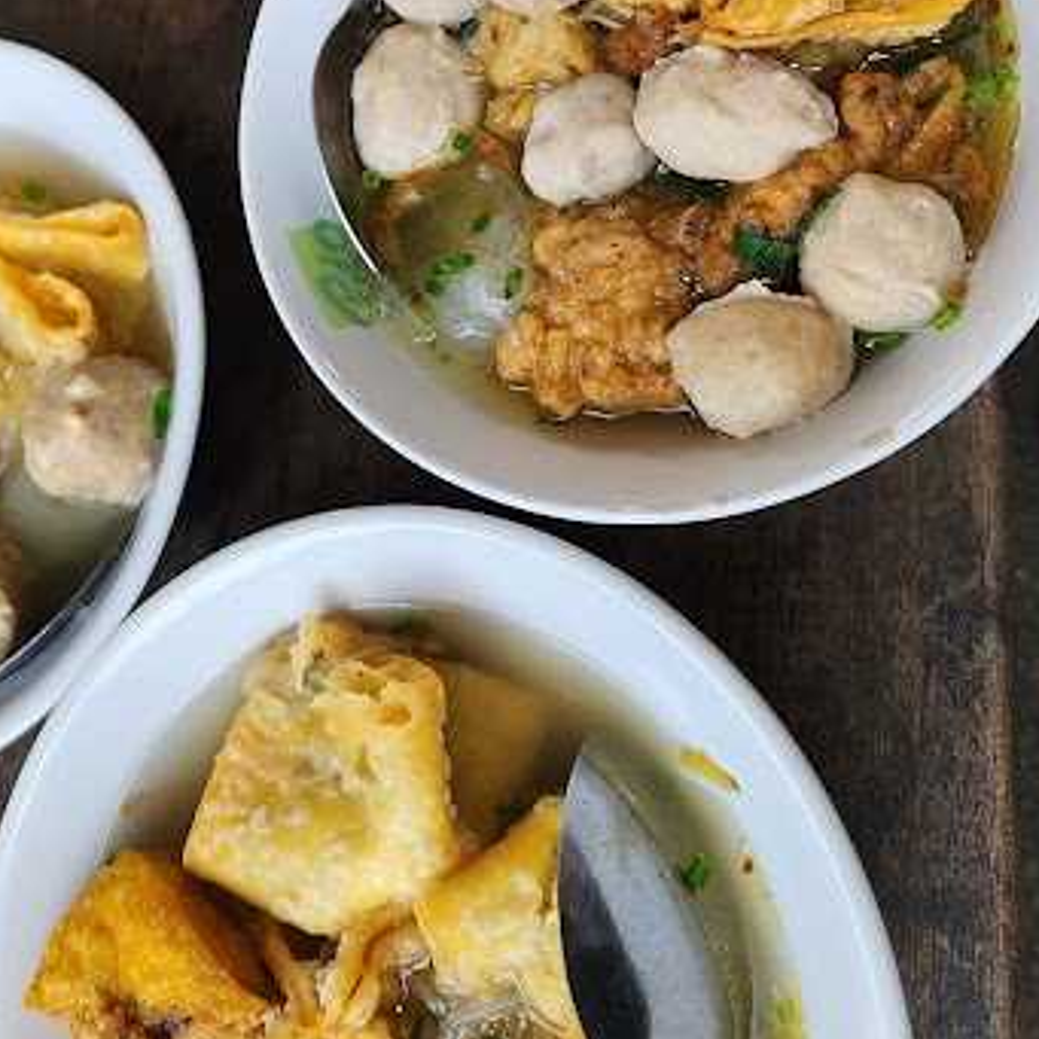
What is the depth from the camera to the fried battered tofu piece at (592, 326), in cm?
38.8
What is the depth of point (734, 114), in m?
0.37
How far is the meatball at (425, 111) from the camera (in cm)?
41.6
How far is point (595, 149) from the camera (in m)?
0.39
